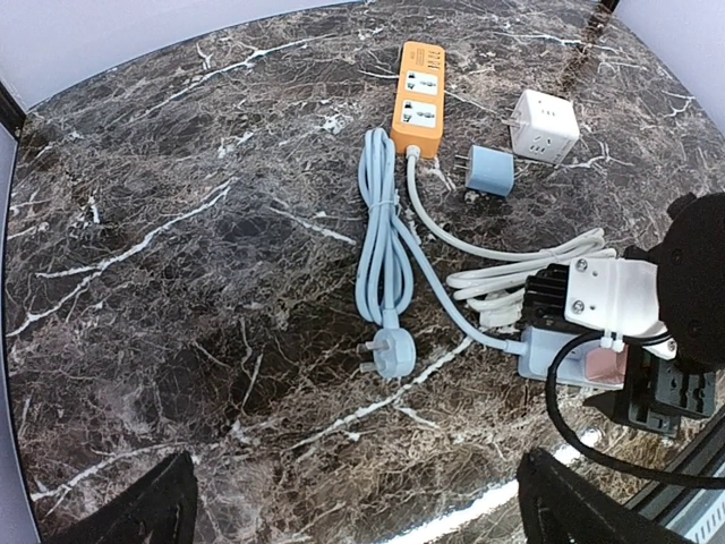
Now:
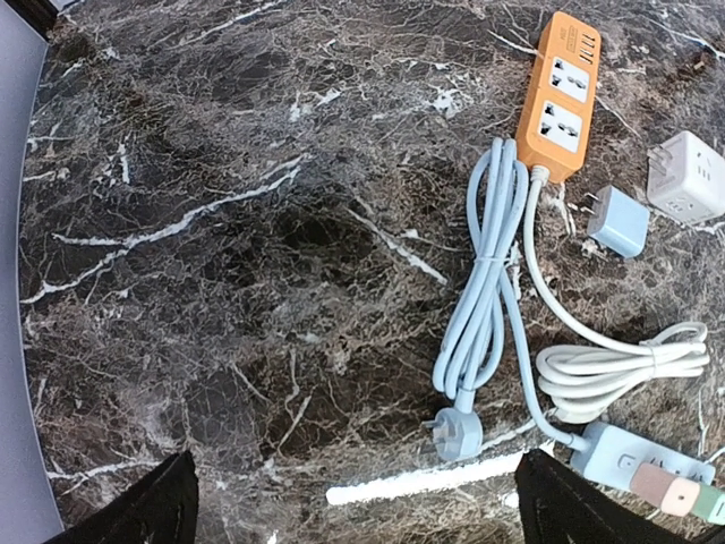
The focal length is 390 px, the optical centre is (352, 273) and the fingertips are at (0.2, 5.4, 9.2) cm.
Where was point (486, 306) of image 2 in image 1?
[385, 239]
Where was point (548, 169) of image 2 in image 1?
[418, 146]
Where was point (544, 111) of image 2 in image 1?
[404, 107]
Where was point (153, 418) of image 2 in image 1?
[129, 408]
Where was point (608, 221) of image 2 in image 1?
[476, 168]
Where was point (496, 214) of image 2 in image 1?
[375, 173]
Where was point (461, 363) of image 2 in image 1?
[376, 286]
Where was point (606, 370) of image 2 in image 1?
[511, 270]
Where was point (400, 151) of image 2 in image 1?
[302, 162]
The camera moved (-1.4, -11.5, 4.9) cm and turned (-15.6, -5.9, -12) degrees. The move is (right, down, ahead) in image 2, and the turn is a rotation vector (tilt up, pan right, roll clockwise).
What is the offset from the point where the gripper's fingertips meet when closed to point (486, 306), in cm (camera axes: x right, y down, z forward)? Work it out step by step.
In image 1: (385, 239)
Lens distortion: small
Without the rotation = (385, 239) rotated by (15.6, 5.9, 12) degrees = (448, 139)
Parallax in y = 139 - 306 = -167 px
Pixels from centre = 139 - 273 = -134 px
Depth = (focal length * move down - pixels from centre * move ahead) / parallax = (390 * (-11.5) - (-134) * 4.9) / (-167) = (-4485 - (-656.6)) / (-167) = -3828.4 / (-167) = 22.9 cm
Right of the camera ~ 8.2 cm
Down from the camera ~ 2.1 cm
From the fingertips = (right, down, depth) - fingertips = (8.2, 2.1, 22.9) - (0.2, 5.4, 9.2) = (8.0, -3.3, 13.7) cm
Between the fingers? no
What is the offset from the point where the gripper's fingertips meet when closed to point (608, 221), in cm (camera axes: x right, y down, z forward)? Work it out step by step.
In image 1: (476, 168)
Lens distortion: large, but it mostly cancels out here
Without the rotation = (476, 168) rotated by (15.6, 5.9, 12) degrees = (574, 74)
Parallax in y = 74 - 221 = -147 px
Pixels from centre = 74 - 273 = -199 px
Depth = (focal length * move down - pixels from centre * move ahead) / parallax = (390 * (-11.5) - (-199) * 4.9) / (-147) = (-4485 - (-975.1)) / (-147) = -3509.9 / (-147) = 23.9 cm
Right of the camera ~ 18.6 cm
Down from the camera ~ -3.7 cm
From the fingertips = (right, down, depth) - fingertips = (18.6, -3.7, 23.9) - (0.2, 5.4, 9.2) = (18.4, -9.1, 14.7) cm
Between the fingers? no
